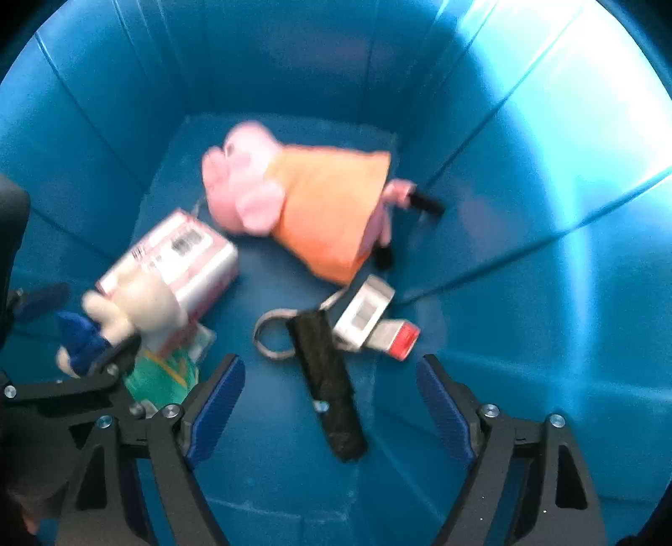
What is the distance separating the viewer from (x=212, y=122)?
0.29m

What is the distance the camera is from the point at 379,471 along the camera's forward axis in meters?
0.20

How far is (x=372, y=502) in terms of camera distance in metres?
0.19

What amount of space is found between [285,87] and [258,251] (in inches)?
8.01

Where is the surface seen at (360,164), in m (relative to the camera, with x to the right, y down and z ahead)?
(0.024, -0.106, 0.210)

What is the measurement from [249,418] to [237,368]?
166 millimetres

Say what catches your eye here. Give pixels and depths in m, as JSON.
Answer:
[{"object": "orange dress", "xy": [315, 210], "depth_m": 0.199}, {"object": "black bag roll", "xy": [328, 378], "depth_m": 0.200}]

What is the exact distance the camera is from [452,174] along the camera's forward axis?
0.564ft

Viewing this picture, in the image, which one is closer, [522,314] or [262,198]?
[522,314]

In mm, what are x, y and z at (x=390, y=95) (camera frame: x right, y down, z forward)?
(67, -220, 237)

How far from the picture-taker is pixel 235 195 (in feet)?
0.69

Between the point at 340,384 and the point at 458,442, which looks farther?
the point at 340,384

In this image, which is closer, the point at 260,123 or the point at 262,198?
the point at 262,198

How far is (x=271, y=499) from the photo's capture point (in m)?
0.22

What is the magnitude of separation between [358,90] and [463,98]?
0.14 m

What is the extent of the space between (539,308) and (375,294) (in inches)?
5.68

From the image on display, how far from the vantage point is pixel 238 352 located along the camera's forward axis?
245 millimetres

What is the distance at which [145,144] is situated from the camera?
0.700 ft
